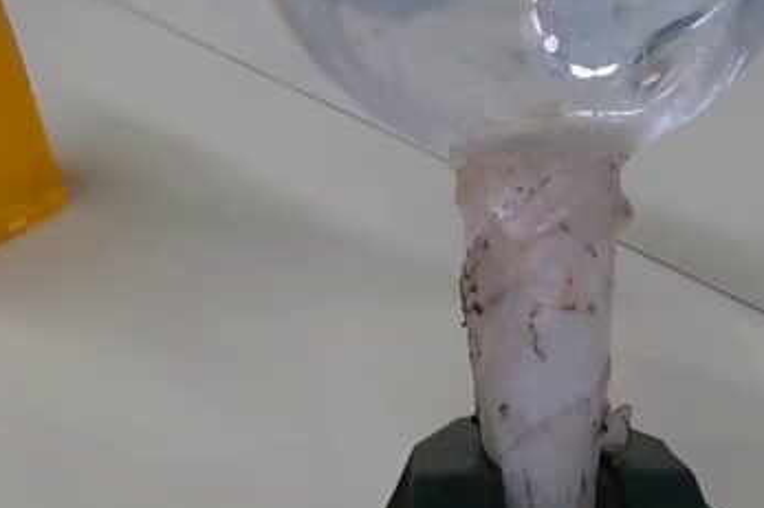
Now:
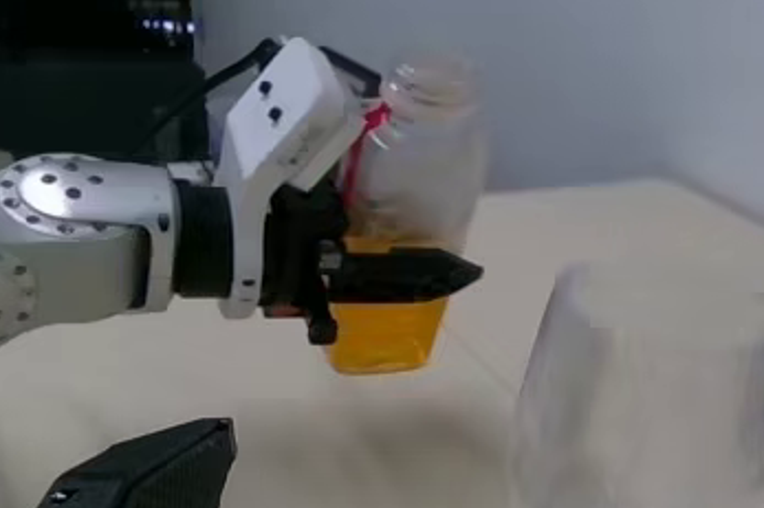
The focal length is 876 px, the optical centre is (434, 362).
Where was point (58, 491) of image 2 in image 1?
on the gripper
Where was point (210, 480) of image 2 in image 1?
on the gripper
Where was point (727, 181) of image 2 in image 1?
out of view
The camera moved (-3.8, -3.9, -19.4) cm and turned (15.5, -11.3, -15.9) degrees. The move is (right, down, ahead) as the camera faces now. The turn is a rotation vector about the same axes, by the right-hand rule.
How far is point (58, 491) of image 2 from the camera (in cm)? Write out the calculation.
Match in image 1: it moves with the camera, so can't triangulate
Estimated depth ~ 7.5 cm
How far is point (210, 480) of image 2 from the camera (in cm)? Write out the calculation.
Match in image 1: it moves with the camera, so can't triangulate
Estimated depth ~ 9.3 cm
